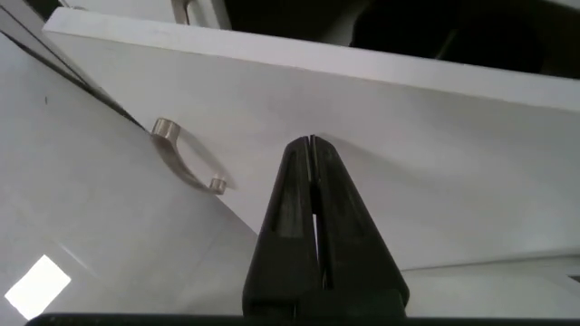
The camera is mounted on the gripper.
Is the spot at pixel 197,310 out past 46 centimeters from the camera?
yes
Would the spot at pixel 50,305 be more than 180 centimeters from the camera in this shot?
no
distance camera the spot at pixel 107,107
Report lengths in cm. A rough figure will do.
116 centimeters
Along the viewing direction, how far away is the spot at pixel 122,122 (cm)? A rough figure will do.
113 centimeters
Tell me how far into the scene the spot at pixel 99,100 sits, measured from the camera. Report lengths in cm. A rough figure will do.
117 centimeters
Could you tell me how far apart the spot at pixel 107,107 and the spot at pixel 122,122 really are (cm)? A rough figure will do.
11 centimeters
